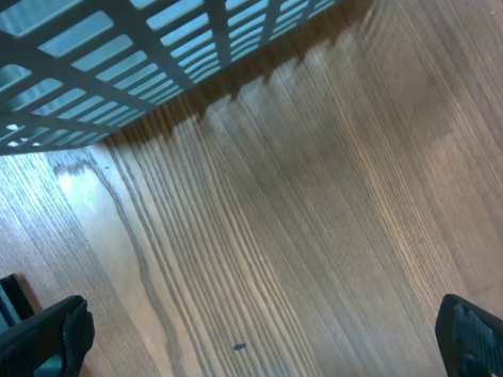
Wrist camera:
the light grey slatted basket seen at 84,53 forward distance from tips along the gripper's pointing direction ... 3.2 inches
left or right from the fingertips to the light grey slatted basket seen at 84,53 ... left
the light grey slatted basket seen at 84,53 vertical displacement from TCP boresight, wrist camera ... up 2.4 inches
